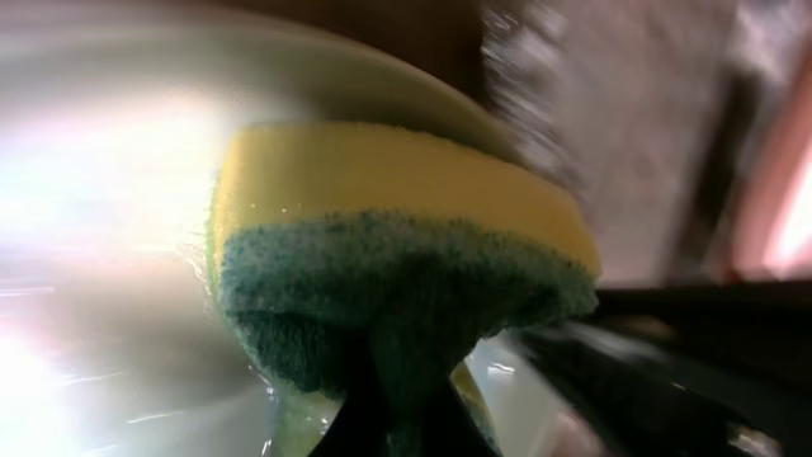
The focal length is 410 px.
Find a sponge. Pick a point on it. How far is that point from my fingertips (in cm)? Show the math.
Where the fingertips would meet: at (403, 375), depth ≈ 9.5 cm
Sponge: at (390, 203), depth ≈ 7.8 cm
Forward = object depth - fingertip depth = 7.8 - 9.5 = -1.7 cm
Right of the fingertips ≈ -0.2 cm
Down from the fingertips ≈ -3.9 cm
Distance = √(forward² + right² + down²) = √((-1.7)² + (-0.2)² + (-3.9)²) = 4.3 cm
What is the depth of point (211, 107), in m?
0.074
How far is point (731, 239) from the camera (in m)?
0.223
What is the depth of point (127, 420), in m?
0.084
